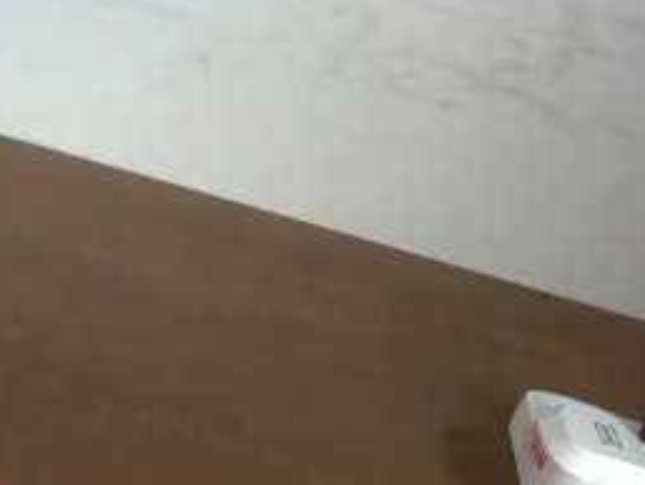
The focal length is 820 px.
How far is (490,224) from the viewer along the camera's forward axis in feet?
2.074

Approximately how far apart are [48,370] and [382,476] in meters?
0.167

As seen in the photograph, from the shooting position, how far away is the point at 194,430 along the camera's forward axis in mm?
378

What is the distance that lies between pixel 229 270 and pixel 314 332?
7.6cm

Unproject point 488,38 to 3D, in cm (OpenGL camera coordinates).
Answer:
(10.3, 13.2, -57.5)

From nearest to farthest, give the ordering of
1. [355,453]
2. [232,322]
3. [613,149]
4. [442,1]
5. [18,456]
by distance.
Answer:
[18,456], [355,453], [232,322], [442,1], [613,149]

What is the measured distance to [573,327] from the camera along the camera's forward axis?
0.614 metres

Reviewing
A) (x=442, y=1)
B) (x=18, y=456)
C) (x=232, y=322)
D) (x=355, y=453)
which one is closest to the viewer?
(x=18, y=456)

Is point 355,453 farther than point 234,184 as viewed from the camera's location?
No

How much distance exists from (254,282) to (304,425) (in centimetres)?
13.7

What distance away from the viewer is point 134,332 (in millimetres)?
431

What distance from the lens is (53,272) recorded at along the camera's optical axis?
1.508 ft

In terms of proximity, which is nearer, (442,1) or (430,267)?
(442,1)

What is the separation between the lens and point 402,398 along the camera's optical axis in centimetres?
46.4

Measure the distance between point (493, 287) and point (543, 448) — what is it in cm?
26.7

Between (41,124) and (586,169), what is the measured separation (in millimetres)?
391

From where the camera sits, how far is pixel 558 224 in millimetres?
630

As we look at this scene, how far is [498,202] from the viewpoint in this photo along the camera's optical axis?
62.4 cm

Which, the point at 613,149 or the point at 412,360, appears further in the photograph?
the point at 613,149

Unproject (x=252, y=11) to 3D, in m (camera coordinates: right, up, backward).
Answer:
(-0.050, 0.159, -0.570)

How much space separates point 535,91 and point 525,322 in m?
0.154

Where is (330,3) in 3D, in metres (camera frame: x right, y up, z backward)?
(0.002, 0.159, -0.567)

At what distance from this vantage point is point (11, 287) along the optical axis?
0.431m
